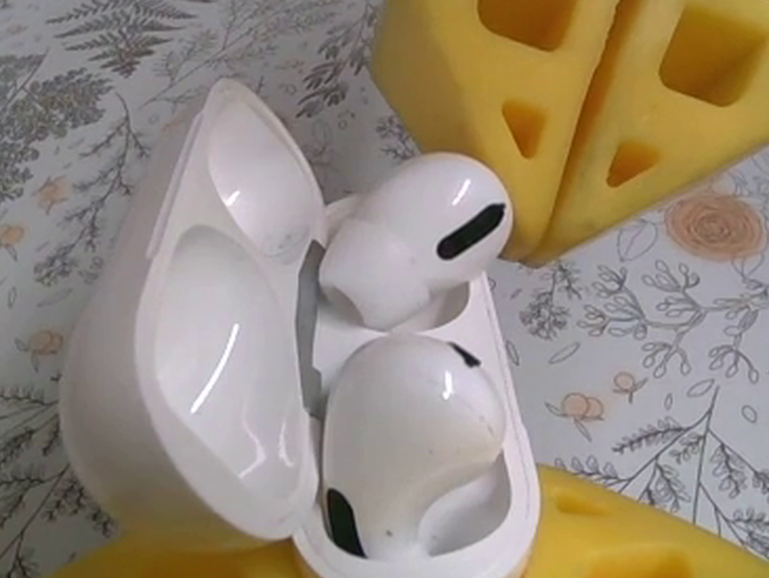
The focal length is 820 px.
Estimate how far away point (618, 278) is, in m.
0.320
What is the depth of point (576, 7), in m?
0.091
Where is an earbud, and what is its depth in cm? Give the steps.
Pixel: (417, 421)
Edge pixels: (324, 446), (501, 446)
Size in pixels = 501 − 324 = 177 px
Physical size ≈ 1.4 cm
Distance from the camera = focal length × physical size / size in pixels = 820 × 1.4 / 177 = 6.5 cm
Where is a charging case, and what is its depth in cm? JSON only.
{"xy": [192, 398], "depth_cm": 6.0}
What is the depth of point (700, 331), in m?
0.300
